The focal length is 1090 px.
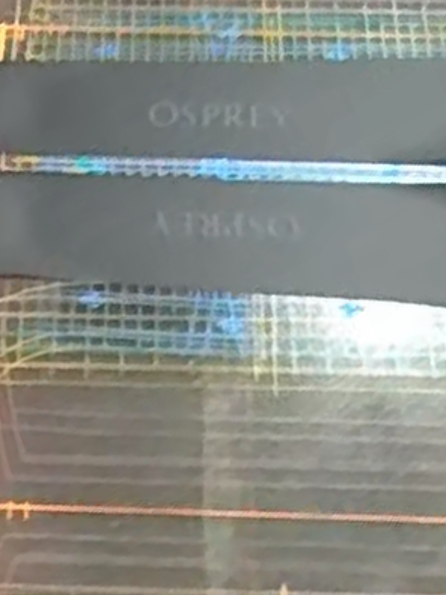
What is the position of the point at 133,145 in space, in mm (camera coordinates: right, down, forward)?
(-57, -98, 692)

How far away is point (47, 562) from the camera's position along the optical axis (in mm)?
584

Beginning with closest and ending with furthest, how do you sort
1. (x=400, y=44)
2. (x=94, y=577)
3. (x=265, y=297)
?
1. (x=94, y=577)
2. (x=265, y=297)
3. (x=400, y=44)

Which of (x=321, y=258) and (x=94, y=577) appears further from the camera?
(x=321, y=258)

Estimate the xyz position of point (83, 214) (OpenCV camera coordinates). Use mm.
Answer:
(-88, -52, 679)

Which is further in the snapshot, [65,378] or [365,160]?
[365,160]

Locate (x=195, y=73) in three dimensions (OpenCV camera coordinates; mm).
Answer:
(-18, -151, 723)

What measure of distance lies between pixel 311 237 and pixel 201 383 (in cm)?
11.8

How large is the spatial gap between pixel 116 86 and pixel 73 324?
17.2 cm

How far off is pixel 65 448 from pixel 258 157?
22.4cm

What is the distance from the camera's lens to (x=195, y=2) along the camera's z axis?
0.748m

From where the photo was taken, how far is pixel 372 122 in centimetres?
70.7

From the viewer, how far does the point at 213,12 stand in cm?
74.6

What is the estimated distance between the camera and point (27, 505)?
597 mm

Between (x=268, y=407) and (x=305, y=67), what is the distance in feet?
0.798

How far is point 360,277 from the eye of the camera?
67.0 centimetres

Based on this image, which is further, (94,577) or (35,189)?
(35,189)

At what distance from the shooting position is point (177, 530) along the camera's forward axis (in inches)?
23.46

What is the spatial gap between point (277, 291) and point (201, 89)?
15.0 cm

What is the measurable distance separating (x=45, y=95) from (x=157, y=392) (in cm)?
21.5

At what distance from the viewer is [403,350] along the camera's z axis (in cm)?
64.7

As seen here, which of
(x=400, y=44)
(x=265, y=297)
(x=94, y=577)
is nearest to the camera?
(x=94, y=577)

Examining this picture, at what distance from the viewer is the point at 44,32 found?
72.8cm
